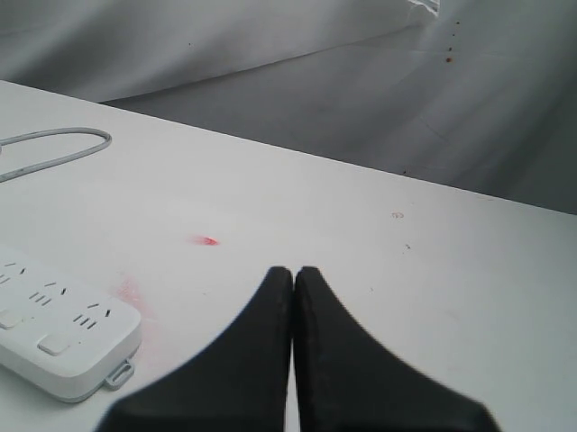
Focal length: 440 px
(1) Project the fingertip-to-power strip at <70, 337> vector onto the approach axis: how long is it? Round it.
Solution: ~13 centimetres
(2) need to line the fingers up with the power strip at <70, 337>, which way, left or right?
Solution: left
